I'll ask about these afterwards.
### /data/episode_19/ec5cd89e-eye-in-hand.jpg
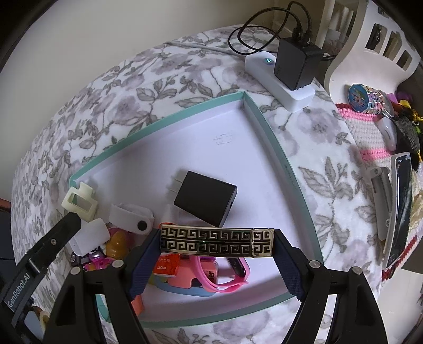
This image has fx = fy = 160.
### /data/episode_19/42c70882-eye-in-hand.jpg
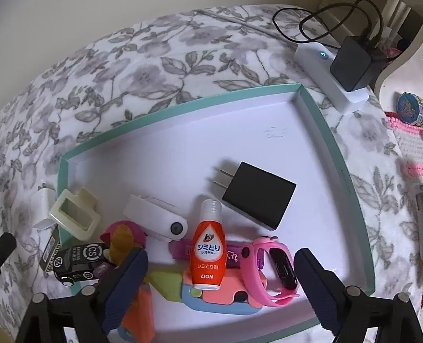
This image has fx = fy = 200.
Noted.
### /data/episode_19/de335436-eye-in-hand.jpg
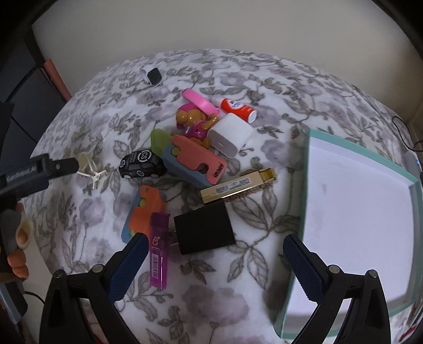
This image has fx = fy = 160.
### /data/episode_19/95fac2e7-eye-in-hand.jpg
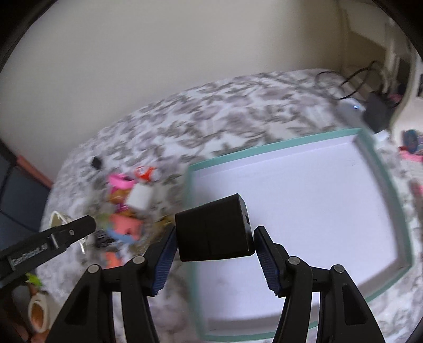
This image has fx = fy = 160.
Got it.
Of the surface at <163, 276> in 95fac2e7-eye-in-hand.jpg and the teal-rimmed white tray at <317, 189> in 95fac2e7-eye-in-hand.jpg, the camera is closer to the surface at <163, 276> in 95fac2e7-eye-in-hand.jpg.
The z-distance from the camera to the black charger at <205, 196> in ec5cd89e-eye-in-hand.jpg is 151 millimeters.
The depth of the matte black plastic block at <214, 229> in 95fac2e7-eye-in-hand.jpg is 104 millimeters.
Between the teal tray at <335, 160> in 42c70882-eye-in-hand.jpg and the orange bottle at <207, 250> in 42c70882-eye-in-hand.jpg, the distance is 148 millimeters.
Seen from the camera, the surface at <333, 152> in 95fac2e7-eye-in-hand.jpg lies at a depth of 202 millimeters.
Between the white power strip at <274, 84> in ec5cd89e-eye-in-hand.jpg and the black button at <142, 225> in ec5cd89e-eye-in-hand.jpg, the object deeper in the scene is the white power strip.
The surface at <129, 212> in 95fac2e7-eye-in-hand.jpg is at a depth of 246 millimeters.
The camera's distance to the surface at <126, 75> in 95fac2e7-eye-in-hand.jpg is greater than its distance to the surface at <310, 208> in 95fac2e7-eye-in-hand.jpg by 203 millimeters.
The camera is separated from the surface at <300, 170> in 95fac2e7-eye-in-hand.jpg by 209 millimeters.
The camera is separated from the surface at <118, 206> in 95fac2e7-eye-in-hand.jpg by 255 millimeters.
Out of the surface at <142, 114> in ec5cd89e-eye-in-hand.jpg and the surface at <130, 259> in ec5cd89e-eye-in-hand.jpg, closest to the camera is the surface at <130, 259> in ec5cd89e-eye-in-hand.jpg.
